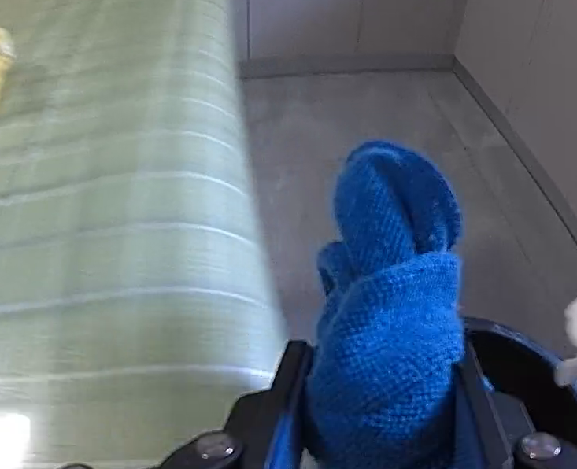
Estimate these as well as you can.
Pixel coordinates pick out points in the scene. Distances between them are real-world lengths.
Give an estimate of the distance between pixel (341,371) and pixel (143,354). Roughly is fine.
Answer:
90mm
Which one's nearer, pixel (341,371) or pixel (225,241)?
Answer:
pixel (341,371)
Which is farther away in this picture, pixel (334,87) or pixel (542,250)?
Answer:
pixel (334,87)
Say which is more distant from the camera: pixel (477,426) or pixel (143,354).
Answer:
pixel (143,354)
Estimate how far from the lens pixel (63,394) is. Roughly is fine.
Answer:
148mm
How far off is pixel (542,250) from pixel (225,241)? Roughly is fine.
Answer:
1279mm
